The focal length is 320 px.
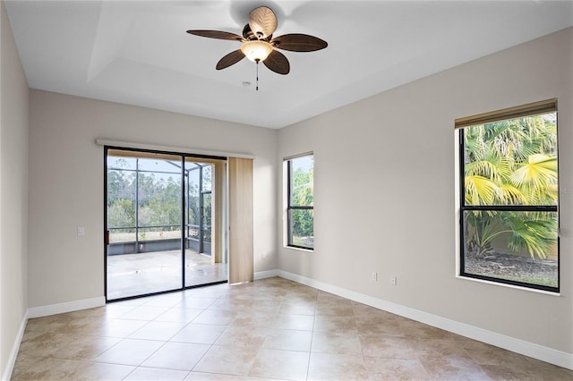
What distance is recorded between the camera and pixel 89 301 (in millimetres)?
4289

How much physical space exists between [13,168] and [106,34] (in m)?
1.52

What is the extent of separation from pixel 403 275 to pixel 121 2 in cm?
405

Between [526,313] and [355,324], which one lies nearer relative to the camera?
[526,313]

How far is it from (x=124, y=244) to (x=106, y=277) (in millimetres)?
492

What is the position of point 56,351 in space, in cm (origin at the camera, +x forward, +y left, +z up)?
(306, 217, -153)

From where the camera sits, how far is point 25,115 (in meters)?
3.73

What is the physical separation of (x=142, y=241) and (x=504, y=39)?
5.09 metres

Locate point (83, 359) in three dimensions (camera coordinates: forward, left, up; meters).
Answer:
(2.90, 1.82, -1.52)

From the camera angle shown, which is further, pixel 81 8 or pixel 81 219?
pixel 81 219

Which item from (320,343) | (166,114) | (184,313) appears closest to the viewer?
(320,343)

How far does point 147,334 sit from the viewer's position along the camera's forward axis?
11.3 feet

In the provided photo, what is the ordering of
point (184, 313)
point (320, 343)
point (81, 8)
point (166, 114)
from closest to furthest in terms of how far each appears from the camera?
point (81, 8)
point (320, 343)
point (184, 313)
point (166, 114)

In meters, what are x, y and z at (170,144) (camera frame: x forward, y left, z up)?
(5.04, 1.81, 0.72)

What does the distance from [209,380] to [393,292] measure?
250 cm

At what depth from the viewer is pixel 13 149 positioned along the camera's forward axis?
9.56 feet

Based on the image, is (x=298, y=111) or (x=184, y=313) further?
(x=298, y=111)

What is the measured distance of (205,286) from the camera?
534 centimetres

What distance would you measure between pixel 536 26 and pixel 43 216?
18.3ft

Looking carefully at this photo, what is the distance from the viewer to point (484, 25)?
9.21ft

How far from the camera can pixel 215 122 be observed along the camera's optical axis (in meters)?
5.50

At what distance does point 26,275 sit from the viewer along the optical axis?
3.80 meters

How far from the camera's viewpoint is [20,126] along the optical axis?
3314 mm
